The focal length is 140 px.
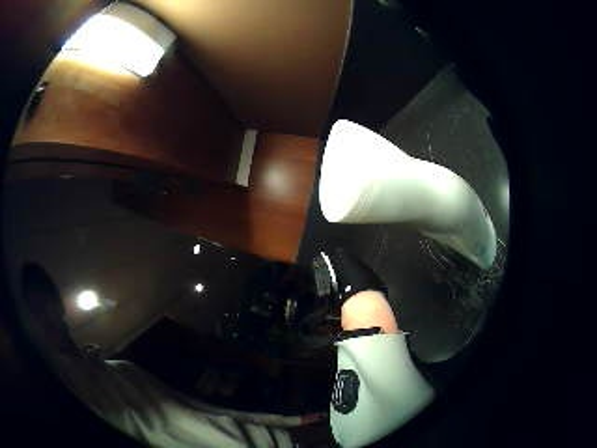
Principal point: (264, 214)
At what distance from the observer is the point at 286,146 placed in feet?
2.01

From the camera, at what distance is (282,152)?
2.030ft
